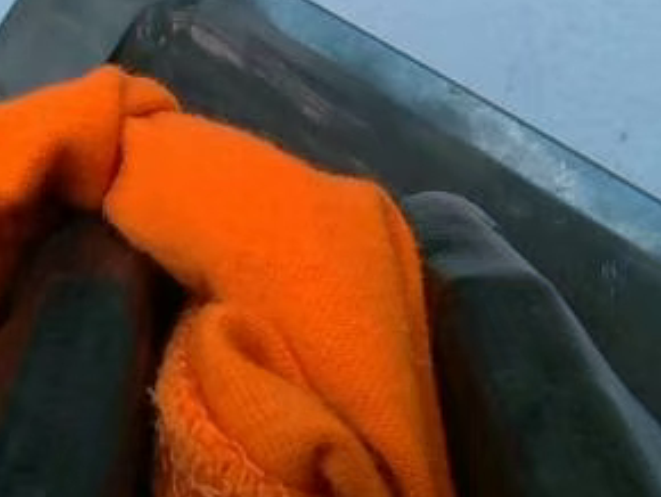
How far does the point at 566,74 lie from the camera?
0.43m

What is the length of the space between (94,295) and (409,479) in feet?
0.09

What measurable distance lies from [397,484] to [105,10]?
299mm

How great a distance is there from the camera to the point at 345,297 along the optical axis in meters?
0.07

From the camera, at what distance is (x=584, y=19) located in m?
0.42

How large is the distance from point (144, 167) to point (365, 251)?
2.3cm

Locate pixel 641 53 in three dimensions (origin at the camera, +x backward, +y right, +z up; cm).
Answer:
(-41.5, 13.2, 8.5)

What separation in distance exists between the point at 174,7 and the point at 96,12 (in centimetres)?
3.3

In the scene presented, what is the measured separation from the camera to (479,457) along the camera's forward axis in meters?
0.07

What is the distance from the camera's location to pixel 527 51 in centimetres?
43.2

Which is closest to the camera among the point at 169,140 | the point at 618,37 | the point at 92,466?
the point at 92,466

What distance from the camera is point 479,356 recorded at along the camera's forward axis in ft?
0.23

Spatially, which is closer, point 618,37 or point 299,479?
point 299,479

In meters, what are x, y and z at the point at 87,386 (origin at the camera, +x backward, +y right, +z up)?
(-0.063, -0.017, -0.010)

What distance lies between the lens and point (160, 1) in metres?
0.33

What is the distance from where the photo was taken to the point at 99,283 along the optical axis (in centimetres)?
7.1

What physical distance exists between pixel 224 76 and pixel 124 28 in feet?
0.15

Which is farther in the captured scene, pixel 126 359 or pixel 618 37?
pixel 618 37

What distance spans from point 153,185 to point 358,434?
2.9 centimetres

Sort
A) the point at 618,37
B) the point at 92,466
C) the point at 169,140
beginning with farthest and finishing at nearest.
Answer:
the point at 618,37
the point at 169,140
the point at 92,466

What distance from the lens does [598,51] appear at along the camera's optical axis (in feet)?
1.38

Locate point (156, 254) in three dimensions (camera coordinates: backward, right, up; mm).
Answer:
(-77, -15, 0)

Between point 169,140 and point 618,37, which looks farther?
point 618,37
